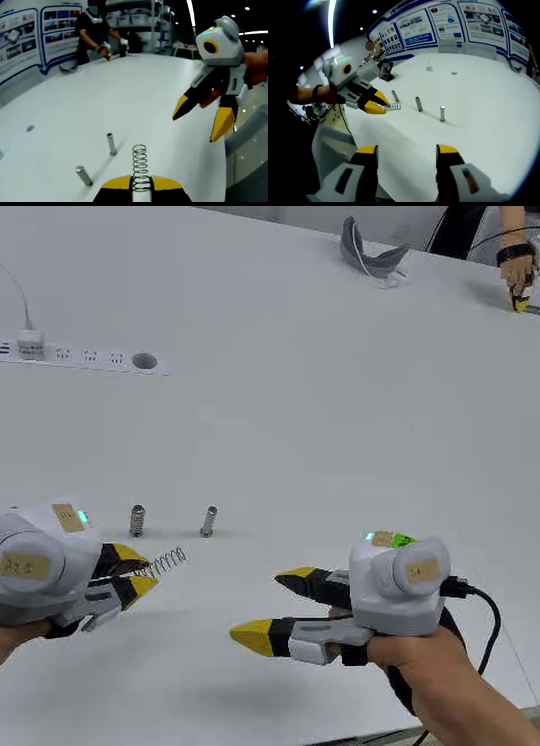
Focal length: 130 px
Operator: Say the depth of the surface at x=66, y=118.
A) 38.1 cm
B) 127.7 cm
C) 85.4 cm
D) 57.1 cm
Robot: A) 38.1 cm
Operator: Please determine how far apart the surface at x=67, y=42 and the surface at x=163, y=16 are.
A) 239.9 cm
B) 380.5 cm
Robot: A) 239.9 cm
Operator: Please report the distance between the lens and the surface at x=140, y=69.
A) 89.0 cm
B) 58.4 cm
Robot: A) 89.0 cm
